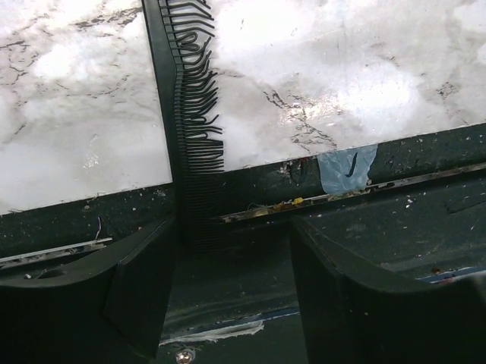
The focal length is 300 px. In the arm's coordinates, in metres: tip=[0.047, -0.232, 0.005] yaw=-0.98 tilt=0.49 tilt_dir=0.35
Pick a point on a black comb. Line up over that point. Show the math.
Black comb: pixel (179, 26)
Spot straight below the gripper: (231, 219)
Offset right in the picture ≈ -0.017 m
Offset up in the picture ≈ 0.087 m
Picture right, in the arm's axes = (cos(yaw), sin(yaw)) = (cos(-0.98), sin(-0.98)) = (0.557, -0.830)
Picture up, in the arm's axes = (-sin(yaw), cos(yaw)) = (0.830, 0.557)
Move = offset right · picture right + offset up · picture up = -0.017 · (0.557, -0.830) + 0.087 · (0.830, 0.557) = (0.063, 0.063) m
Target = tip + move = (0.047, -0.232) + (0.063, 0.063) = (0.110, -0.169) m
Length of the move = √(0.063² + 0.063²) = 0.089 m
Lined up before the move (within 0.02 m)? 0.089 ≥ 0.02, so no
